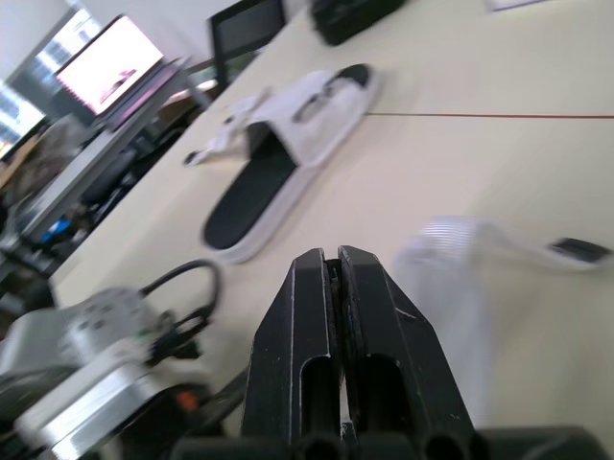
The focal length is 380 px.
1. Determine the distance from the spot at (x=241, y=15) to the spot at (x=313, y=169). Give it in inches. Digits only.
35
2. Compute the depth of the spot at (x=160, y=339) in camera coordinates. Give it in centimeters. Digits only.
17
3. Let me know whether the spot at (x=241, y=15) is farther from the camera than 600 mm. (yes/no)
yes
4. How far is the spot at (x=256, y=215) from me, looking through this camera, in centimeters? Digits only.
35
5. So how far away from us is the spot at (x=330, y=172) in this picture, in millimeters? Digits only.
354
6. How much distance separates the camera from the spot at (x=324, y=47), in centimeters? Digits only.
56
